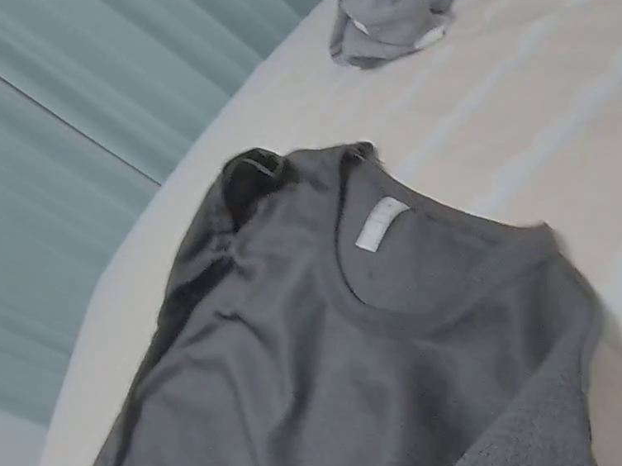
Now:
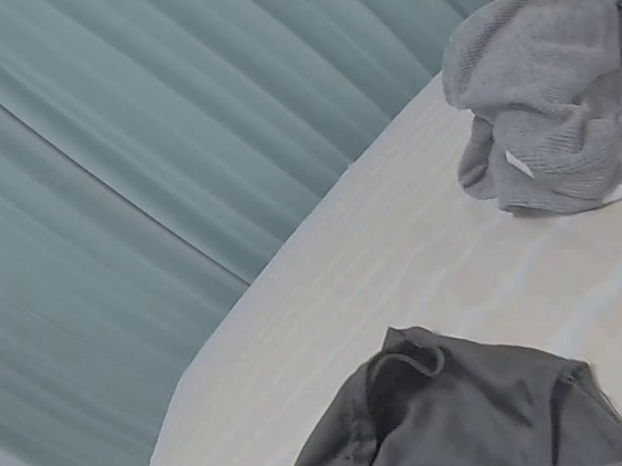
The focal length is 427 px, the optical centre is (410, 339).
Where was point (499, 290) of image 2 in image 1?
[336, 120]
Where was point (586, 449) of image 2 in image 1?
[359, 192]
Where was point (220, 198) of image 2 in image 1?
[136, 101]
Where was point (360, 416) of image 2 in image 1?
[218, 209]
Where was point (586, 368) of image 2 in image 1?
[369, 146]
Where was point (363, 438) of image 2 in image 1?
[222, 228]
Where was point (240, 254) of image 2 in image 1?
[156, 156]
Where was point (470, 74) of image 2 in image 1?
out of view
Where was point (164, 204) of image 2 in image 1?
[81, 109]
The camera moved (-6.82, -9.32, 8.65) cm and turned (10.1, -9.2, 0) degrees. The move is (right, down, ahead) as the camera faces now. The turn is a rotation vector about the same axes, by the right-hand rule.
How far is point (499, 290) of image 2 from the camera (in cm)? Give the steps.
Same point in image 1: (336, 120)
Lens distortion: too large to triangulate
Depth by eye ≈ 29.6 cm
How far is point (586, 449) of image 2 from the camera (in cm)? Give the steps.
Same point in image 1: (359, 192)
Lens distortion: too large to triangulate
Depth by eye ≈ 18.0 cm
